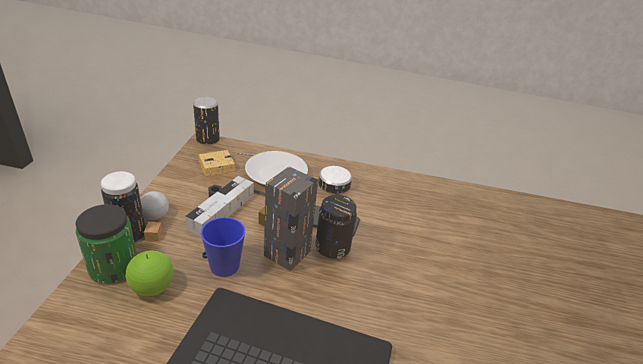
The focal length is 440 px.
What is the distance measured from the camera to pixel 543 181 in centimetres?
264.6

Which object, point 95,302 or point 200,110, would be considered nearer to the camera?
point 95,302

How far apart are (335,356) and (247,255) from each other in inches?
11.44

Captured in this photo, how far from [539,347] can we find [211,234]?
2.130 ft

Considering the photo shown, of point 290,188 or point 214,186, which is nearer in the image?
point 290,188

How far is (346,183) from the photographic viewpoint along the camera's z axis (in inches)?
43.66

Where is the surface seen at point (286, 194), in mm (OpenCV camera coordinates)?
(-64, 23, 796)

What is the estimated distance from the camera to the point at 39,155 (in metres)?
2.371

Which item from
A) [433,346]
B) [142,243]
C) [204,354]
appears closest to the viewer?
[204,354]

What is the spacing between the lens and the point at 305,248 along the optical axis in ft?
3.001

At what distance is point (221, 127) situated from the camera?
2805 mm

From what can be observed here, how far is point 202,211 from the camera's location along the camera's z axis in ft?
3.142

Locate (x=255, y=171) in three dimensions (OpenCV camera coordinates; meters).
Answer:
(-0.172, -0.029, 1.156)

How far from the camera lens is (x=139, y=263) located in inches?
30.69

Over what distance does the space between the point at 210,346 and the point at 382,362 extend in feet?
0.942

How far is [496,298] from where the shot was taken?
0.891 metres

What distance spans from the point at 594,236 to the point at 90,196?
6.833 feet

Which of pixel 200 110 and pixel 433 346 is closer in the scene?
pixel 433 346

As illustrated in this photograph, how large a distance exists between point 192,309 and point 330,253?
291 mm

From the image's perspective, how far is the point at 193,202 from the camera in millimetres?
1041

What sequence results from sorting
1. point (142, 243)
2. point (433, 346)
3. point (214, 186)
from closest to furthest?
point (433, 346)
point (142, 243)
point (214, 186)

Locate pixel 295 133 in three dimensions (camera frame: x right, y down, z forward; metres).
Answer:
(-0.167, -0.308, 2.824)

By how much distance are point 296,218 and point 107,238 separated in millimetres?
333
